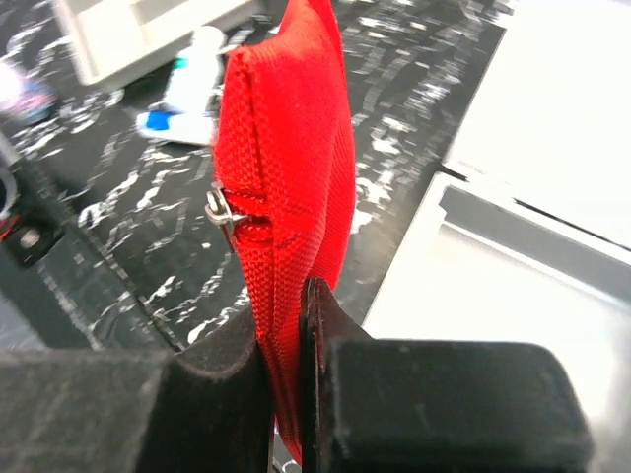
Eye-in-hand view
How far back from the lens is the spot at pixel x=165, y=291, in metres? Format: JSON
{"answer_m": 0.44}
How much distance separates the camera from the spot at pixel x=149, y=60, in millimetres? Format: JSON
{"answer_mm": 462}
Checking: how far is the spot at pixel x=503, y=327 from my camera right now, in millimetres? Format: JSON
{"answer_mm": 378}
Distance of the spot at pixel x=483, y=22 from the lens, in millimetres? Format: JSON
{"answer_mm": 425}
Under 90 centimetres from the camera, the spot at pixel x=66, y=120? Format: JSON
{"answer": true}
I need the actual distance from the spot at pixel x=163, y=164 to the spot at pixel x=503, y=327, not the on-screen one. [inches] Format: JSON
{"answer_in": 16}
